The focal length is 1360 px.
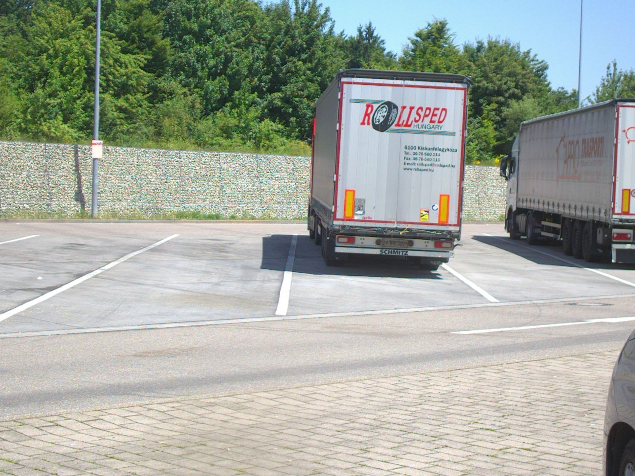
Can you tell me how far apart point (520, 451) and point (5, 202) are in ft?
130

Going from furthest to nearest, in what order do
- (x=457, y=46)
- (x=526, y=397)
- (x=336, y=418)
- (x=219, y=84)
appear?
(x=457, y=46) → (x=219, y=84) → (x=526, y=397) → (x=336, y=418)

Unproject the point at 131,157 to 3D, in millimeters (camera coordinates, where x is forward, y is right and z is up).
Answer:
(49822, -6809, 2928)

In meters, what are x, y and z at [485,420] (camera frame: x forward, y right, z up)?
(9.04, 1.11, -1.20)

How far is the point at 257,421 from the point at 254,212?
148ft

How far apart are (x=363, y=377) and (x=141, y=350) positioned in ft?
10.4

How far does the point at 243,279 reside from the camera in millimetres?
24701

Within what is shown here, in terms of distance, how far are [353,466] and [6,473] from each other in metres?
1.84

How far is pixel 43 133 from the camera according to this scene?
49643 millimetres

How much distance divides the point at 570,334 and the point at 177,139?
3782 cm

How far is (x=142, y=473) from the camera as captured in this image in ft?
23.0

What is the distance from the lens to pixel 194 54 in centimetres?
5613

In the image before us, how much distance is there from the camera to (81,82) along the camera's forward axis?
51036 mm

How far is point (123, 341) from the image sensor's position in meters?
15.0

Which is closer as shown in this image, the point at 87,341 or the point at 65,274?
the point at 87,341

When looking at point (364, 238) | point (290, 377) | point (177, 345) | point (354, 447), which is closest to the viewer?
point (354, 447)

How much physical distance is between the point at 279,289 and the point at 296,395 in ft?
42.6

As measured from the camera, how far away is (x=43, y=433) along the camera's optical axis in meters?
8.00

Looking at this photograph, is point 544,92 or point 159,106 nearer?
point 159,106

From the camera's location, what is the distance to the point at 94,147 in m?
48.7

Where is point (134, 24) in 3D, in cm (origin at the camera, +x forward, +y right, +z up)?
(5467, -735, 850)

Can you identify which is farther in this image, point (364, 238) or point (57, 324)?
point (364, 238)

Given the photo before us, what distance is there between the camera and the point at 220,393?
1070 centimetres
